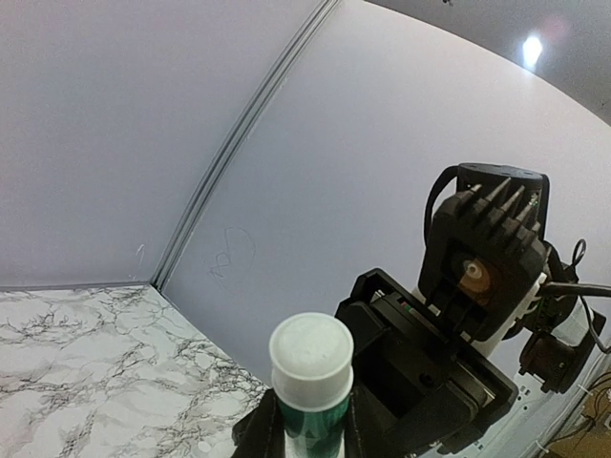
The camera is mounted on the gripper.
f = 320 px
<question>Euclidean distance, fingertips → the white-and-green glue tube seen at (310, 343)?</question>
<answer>About 4.4 cm</answer>
